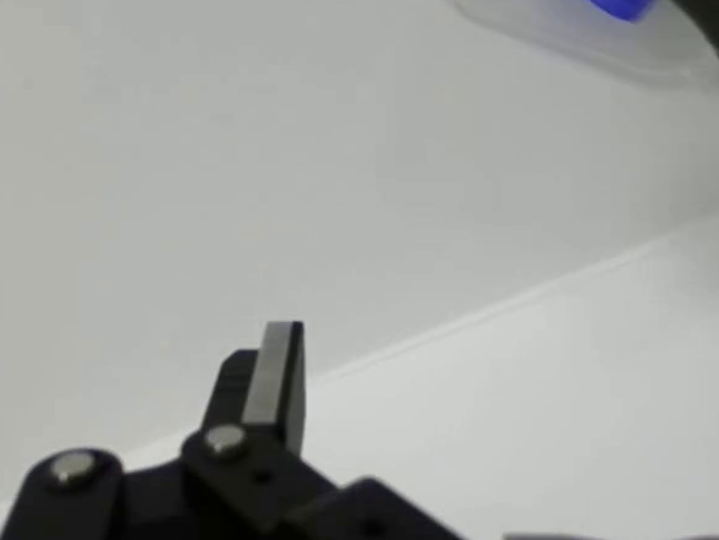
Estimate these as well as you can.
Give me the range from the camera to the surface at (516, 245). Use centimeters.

approximately 46.9 centimeters

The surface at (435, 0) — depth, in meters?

approximately 0.339 meters

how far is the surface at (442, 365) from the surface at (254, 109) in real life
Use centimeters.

approximately 21.3 centimeters

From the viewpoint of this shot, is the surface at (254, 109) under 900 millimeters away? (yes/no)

yes

